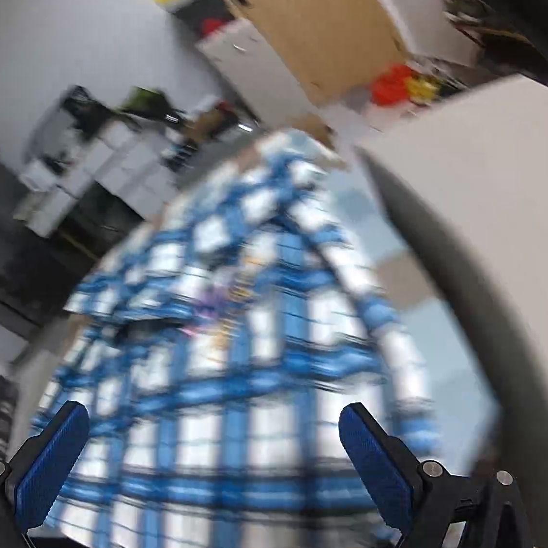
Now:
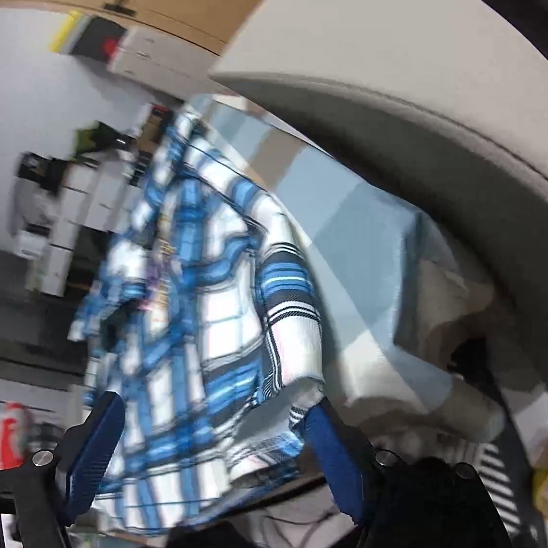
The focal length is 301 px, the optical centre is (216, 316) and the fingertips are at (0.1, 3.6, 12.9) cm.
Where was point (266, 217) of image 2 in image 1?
[404, 357]
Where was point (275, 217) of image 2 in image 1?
[416, 366]
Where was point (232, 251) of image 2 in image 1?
[353, 361]
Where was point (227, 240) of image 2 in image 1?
[343, 341]
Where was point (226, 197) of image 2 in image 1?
[349, 295]
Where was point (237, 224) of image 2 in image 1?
[355, 327]
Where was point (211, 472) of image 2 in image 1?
[265, 534]
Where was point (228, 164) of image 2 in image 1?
[361, 264]
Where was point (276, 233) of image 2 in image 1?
[418, 385]
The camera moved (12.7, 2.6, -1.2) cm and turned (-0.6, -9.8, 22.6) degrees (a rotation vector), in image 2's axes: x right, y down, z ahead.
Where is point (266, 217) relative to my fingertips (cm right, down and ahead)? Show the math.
Match in image 1: (404, 357)
Lens distortion: too large to triangulate
Depth ≈ 16.4 cm
Right of the camera ≈ 2.9 cm
Down from the camera ≈ -5.7 cm
From the fingertips = (right, down, depth) − fingertips = (2.9, -5.7, 16.4) − (0.1, 3.6, 12.9) = (2.8, -9.3, 3.5) cm
Between the fingers? no
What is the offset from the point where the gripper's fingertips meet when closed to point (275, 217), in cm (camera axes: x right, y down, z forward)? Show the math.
Match in image 1: (416, 366)
Lens distortion: too large to triangulate
Depth ≈ 15.8 cm
Right of the camera ≈ 3.3 cm
Down from the camera ≈ -5.5 cm
From the fingertips = (right, down, depth) − fingertips = (3.3, -5.5, 15.8) − (0.1, 3.6, 12.9) = (3.2, -9.1, 2.9) cm
Between the fingers? no
